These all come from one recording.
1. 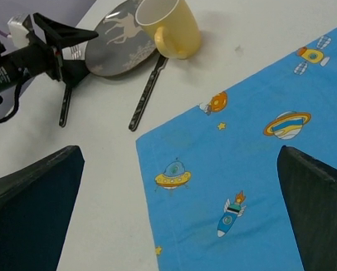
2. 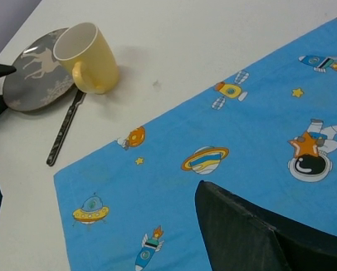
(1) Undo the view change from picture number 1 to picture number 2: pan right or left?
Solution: left
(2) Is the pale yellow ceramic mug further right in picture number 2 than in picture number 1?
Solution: no
